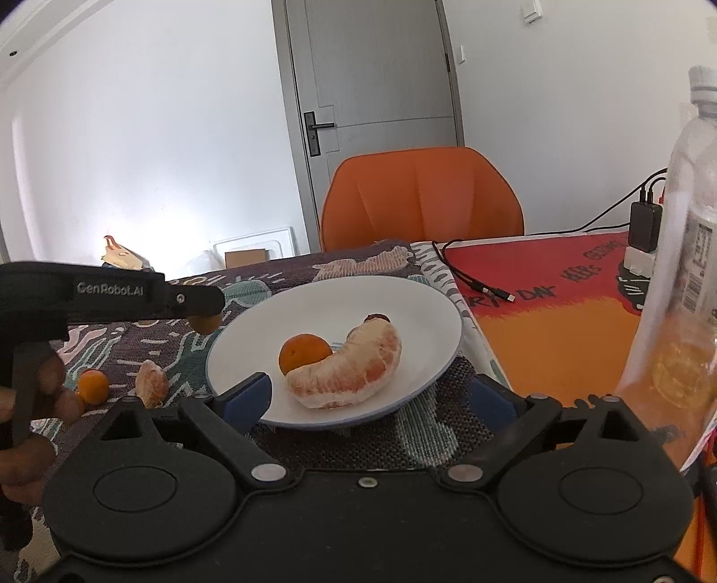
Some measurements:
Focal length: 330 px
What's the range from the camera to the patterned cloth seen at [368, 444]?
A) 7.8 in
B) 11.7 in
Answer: A
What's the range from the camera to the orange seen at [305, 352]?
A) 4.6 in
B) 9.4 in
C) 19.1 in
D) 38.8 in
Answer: B
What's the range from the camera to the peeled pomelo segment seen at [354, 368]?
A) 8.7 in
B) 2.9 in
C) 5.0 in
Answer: A
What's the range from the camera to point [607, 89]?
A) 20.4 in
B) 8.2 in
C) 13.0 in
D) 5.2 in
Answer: A
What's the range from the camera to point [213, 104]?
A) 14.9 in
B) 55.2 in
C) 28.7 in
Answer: B
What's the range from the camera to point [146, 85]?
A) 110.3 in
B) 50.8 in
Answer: B
